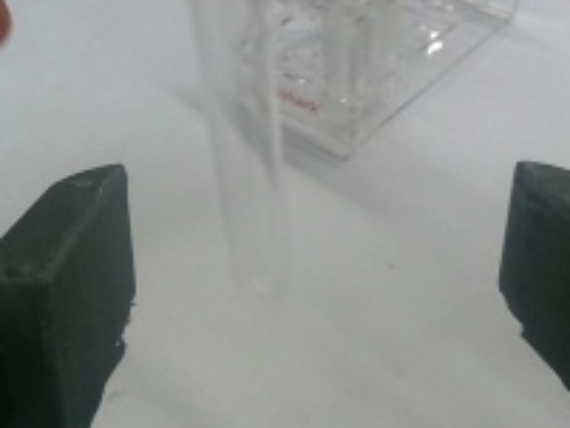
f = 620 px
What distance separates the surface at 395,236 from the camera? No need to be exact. approx. 25 centimetres
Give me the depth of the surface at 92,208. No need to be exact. approx. 9 centimetres
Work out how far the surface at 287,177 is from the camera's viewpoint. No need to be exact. approx. 28 centimetres
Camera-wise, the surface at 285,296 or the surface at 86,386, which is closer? the surface at 86,386
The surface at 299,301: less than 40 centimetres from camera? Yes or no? yes
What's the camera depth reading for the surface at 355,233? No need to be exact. approx. 26 centimetres
